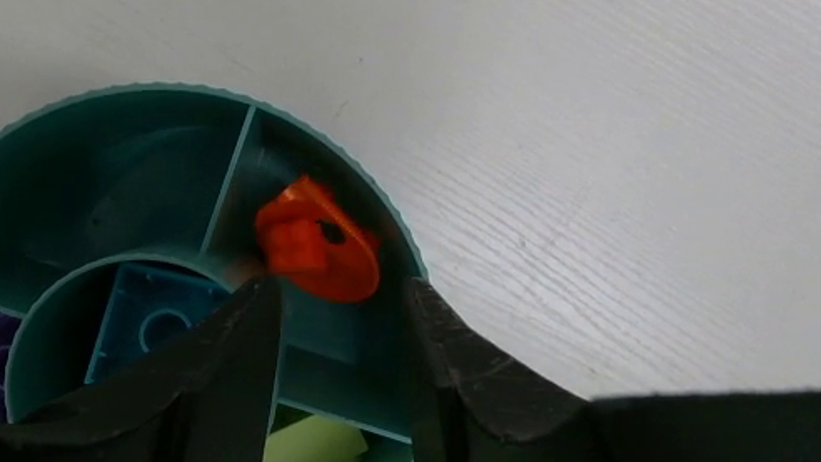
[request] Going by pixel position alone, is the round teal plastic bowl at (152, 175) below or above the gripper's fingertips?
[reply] Above.
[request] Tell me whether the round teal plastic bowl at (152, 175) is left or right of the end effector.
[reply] Left.
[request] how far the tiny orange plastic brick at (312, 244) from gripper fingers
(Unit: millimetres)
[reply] 50 millimetres.
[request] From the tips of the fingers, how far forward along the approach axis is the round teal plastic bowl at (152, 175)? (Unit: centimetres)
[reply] 8.6 centimetres.
